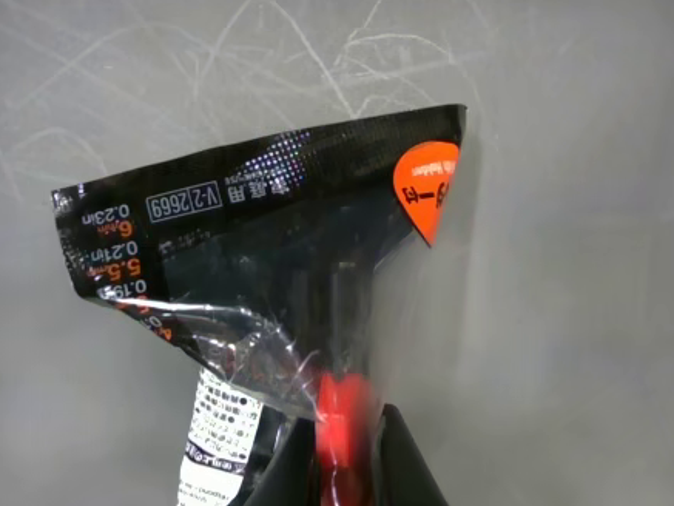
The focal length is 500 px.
am i right that the spot at (437,495) is further from camera than the spot at (663,158) Answer: No.
The spot at (128,303): more than 0.2m from the lens or not? Answer: No.
Camera distance of the spot at (500,62)? Tell me briefly. Answer: 0.107m or so.
